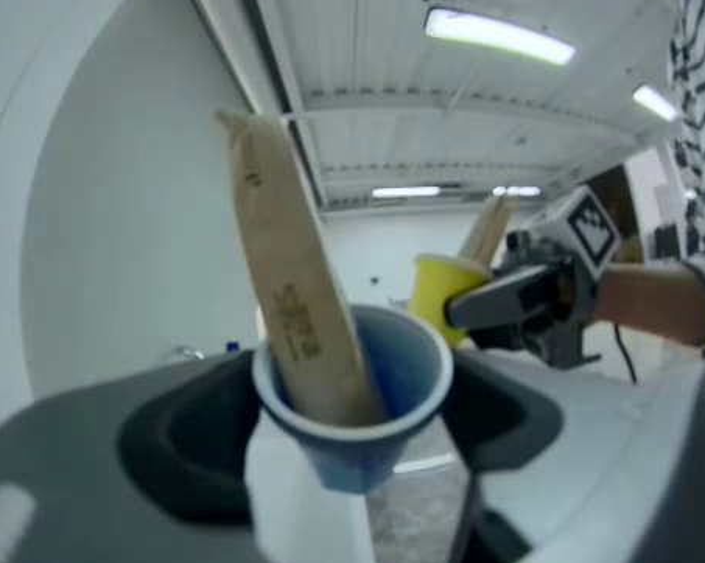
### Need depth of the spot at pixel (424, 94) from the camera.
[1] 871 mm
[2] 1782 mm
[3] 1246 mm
2

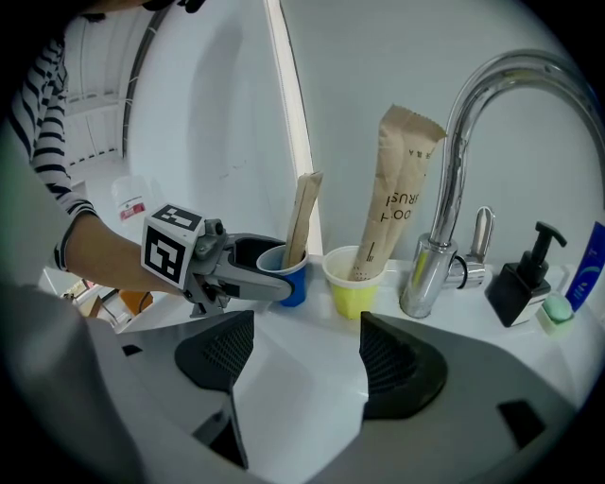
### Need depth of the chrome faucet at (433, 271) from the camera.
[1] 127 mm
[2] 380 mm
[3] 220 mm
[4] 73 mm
1

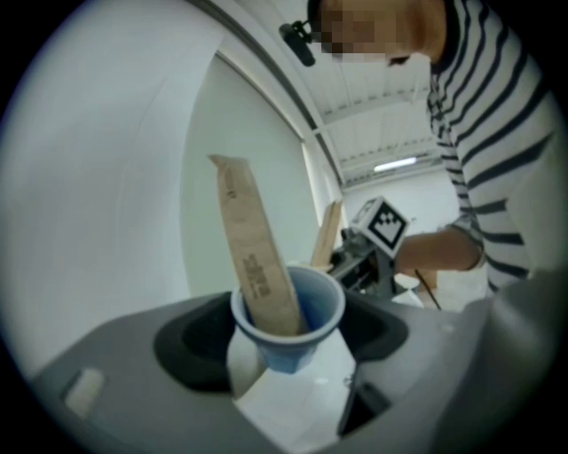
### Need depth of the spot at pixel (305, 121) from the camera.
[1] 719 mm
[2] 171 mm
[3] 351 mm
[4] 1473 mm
4

